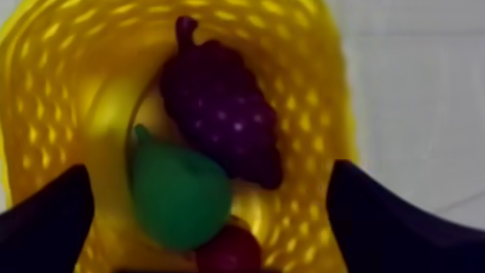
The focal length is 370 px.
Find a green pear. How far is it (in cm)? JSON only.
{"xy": [179, 194], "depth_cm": 20.4}
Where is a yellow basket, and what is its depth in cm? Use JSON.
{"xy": [37, 86], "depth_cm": 19.4}
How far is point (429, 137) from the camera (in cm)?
31.6
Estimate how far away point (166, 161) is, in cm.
21.6
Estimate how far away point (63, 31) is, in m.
0.207
